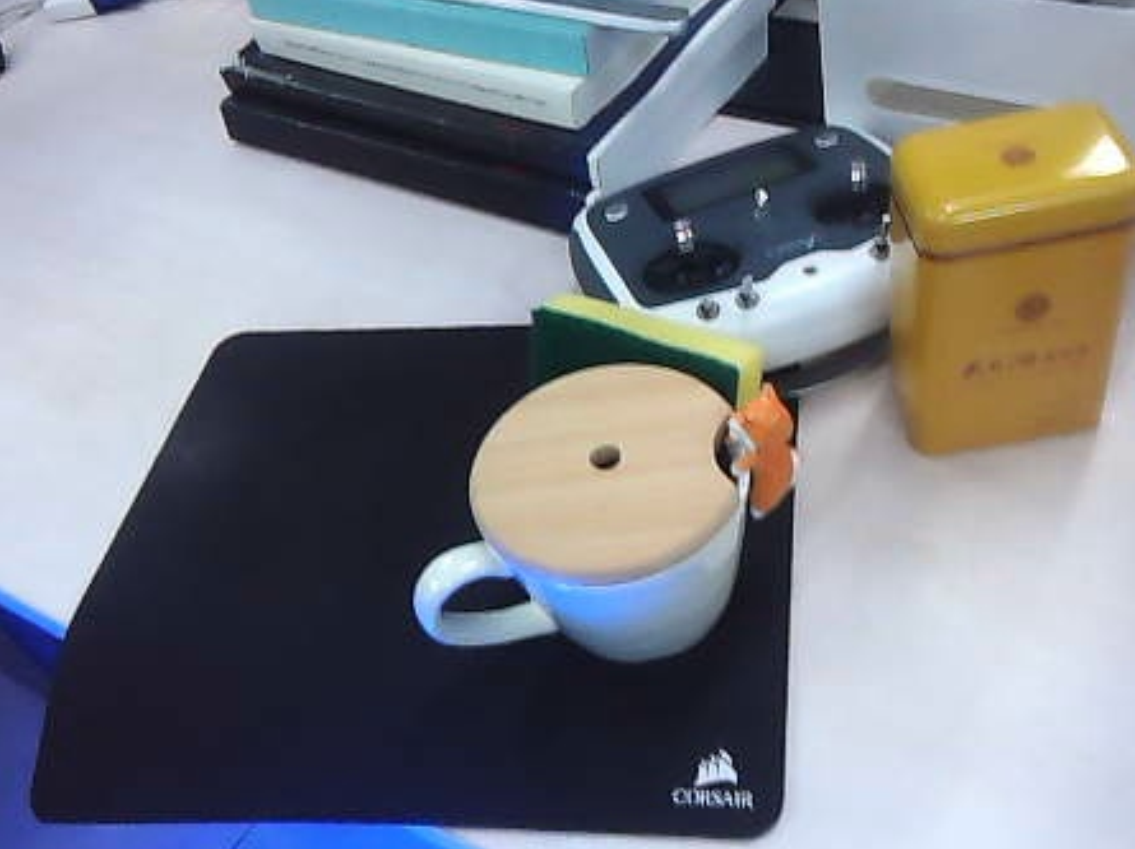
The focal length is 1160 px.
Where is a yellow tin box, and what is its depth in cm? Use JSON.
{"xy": [1011, 276], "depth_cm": 44.2}
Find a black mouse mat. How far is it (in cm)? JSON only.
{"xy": [294, 597], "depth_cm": 51.3}
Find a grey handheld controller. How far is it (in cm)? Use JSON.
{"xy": [751, 246], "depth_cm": 54.3}
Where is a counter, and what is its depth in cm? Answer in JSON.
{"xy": [1057, 597], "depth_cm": 46.2}
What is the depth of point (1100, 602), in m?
0.459
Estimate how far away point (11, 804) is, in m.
1.343
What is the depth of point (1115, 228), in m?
0.432
